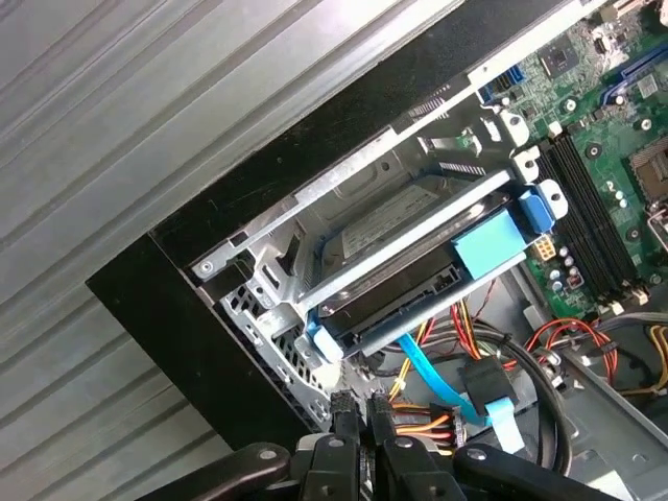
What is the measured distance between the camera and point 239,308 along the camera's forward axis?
184 millimetres

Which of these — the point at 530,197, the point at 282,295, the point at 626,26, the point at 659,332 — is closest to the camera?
the point at 530,197

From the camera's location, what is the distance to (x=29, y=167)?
0.319 metres

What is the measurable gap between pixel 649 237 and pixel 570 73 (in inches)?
5.62

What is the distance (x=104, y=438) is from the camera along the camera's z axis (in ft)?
1.261

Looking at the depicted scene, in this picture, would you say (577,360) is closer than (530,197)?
No

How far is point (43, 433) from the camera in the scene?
1.254 ft

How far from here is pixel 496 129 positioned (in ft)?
0.560

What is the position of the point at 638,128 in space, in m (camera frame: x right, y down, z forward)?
(0.222, -0.093, 0.298)

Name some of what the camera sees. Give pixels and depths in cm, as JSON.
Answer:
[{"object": "drive cage", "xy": [262, 314], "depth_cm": 18.8}, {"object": "flat grey blue-railed metal disk", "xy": [388, 225], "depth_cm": 23.6}]

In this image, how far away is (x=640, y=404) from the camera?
1.186 feet

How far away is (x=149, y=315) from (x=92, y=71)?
236mm

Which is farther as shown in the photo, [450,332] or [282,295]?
[450,332]

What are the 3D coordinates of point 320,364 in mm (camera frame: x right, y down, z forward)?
(-6, 50, 187)

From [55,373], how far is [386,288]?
34.1cm

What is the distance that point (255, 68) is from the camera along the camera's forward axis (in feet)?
0.989

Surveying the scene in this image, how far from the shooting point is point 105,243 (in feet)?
1.103

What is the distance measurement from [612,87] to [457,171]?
0.136m
